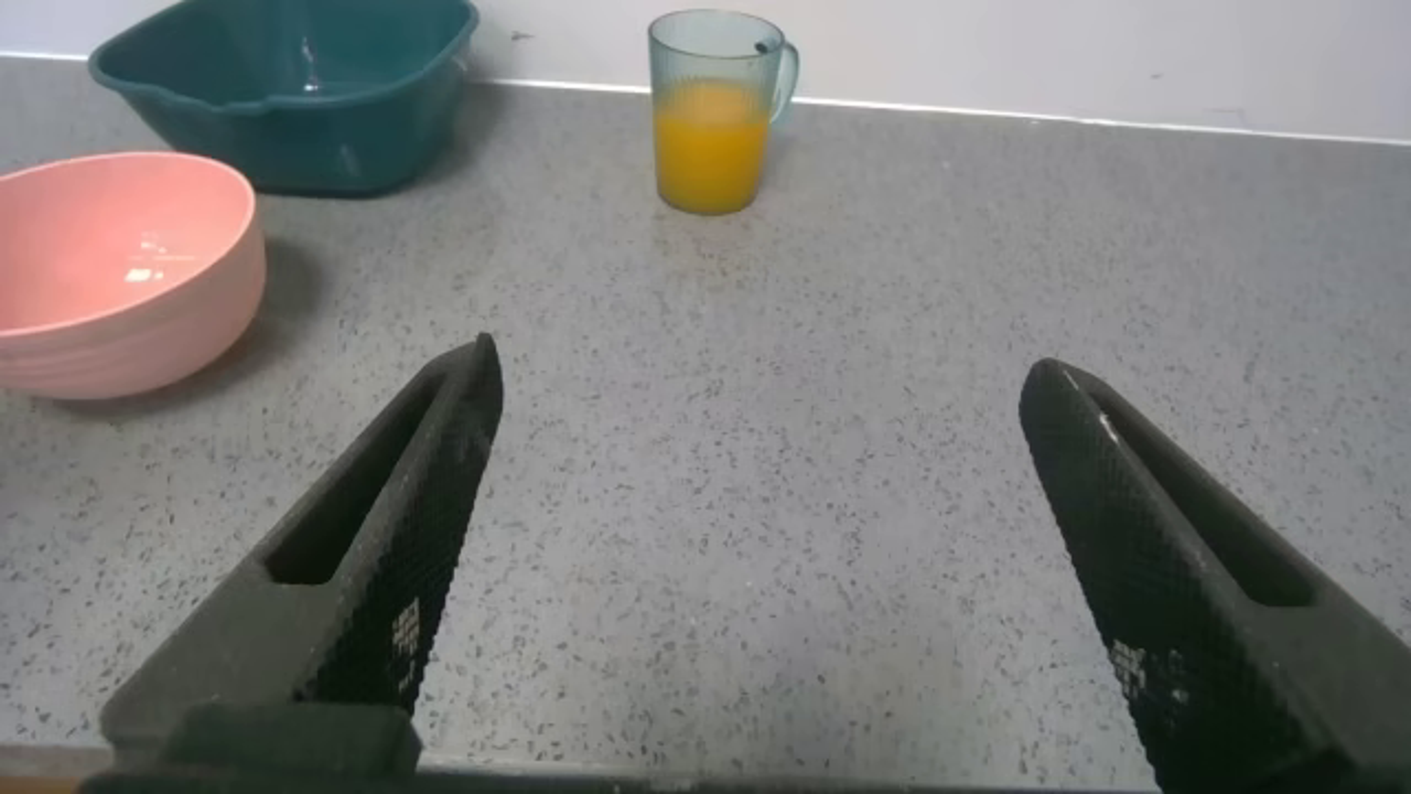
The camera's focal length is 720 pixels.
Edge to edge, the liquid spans 2.8in.
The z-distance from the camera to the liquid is 17.2in.
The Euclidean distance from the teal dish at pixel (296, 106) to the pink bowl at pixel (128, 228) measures 4.4in.
